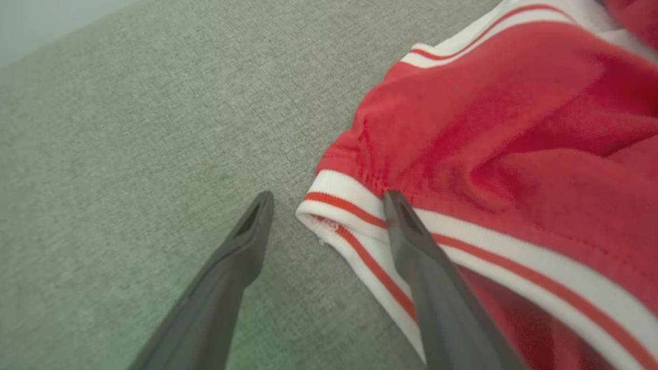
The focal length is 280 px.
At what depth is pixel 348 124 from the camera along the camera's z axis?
114 millimetres

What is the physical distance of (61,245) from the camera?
94 millimetres

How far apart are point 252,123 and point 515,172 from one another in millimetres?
99

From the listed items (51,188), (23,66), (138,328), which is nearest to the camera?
(138,328)

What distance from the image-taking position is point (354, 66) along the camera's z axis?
0.13m

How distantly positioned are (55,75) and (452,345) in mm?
205

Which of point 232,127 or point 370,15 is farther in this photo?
point 370,15

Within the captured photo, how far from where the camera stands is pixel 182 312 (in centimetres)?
6.0

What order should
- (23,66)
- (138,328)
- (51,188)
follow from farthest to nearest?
(23,66), (51,188), (138,328)

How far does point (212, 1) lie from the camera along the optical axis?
0.504 ft

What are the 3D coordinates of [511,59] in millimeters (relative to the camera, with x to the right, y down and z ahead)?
(65, -45, 97)

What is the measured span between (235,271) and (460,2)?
0.564 ft

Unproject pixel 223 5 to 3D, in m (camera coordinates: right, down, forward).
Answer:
(-0.058, -0.100, 0.151)

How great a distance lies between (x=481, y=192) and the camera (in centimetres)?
9.2

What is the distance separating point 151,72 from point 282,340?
0.437ft

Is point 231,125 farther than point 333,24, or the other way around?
point 333,24

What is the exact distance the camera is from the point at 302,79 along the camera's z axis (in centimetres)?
12.4

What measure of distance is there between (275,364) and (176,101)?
11.3 cm

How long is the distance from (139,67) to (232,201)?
0.09 metres

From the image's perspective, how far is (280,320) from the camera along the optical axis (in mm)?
85

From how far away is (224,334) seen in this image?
0.222 feet

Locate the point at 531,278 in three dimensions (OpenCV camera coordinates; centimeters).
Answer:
(5.8, 2.7, 7.7)
